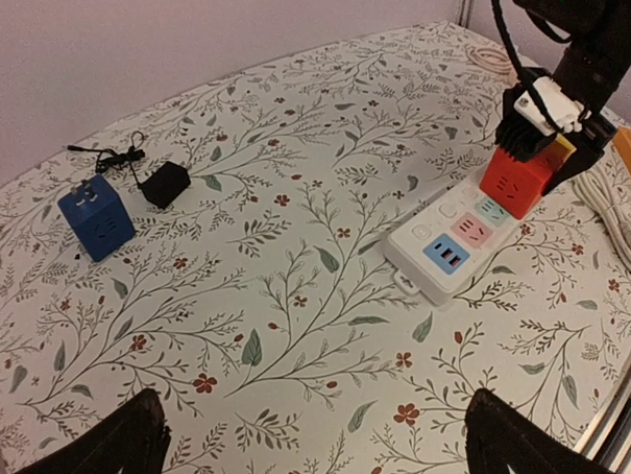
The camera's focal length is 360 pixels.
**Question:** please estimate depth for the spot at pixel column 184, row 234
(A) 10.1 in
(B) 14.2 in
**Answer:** B

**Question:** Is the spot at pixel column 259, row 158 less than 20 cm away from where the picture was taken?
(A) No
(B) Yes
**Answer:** A

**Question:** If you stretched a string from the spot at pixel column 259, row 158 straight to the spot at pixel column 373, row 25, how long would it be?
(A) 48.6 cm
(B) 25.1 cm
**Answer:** A

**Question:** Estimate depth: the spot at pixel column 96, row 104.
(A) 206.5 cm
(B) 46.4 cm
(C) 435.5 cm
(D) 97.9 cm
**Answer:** B

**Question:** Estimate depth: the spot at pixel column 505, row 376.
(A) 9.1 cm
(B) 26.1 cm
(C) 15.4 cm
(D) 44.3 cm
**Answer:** B

